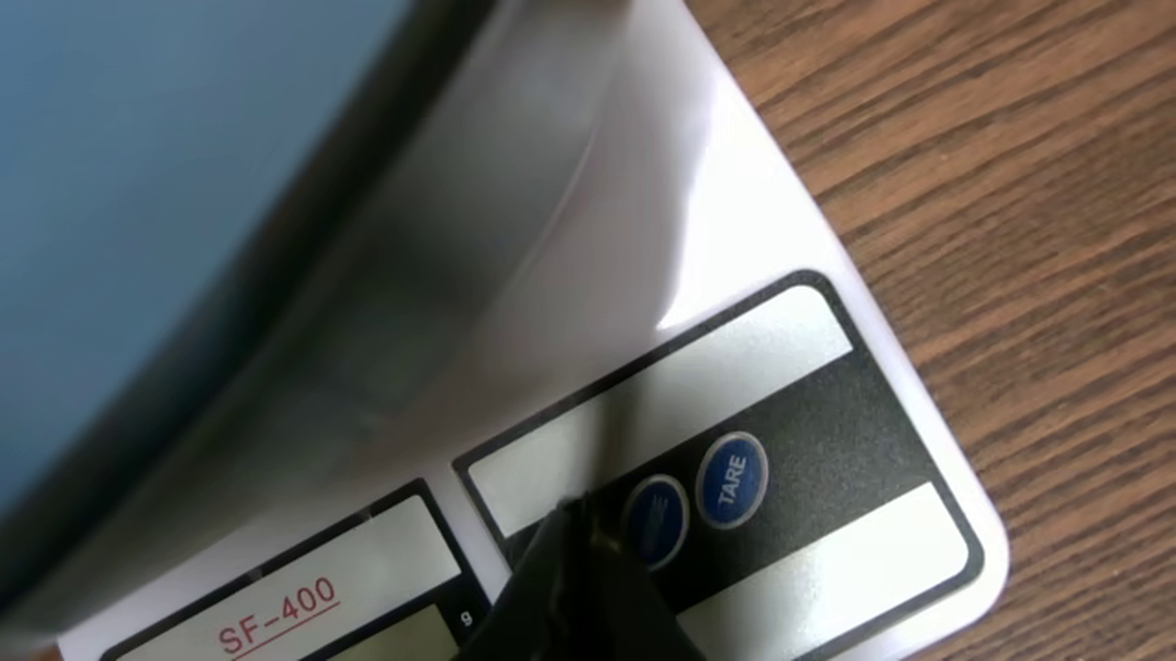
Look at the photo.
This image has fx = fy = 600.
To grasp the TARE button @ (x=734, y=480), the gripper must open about 0.4 inches.
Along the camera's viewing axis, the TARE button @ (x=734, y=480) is 3.8 inches out.
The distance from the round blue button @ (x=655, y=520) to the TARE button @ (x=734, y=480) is 0.6 inches.
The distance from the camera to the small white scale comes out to 3.9 inches.
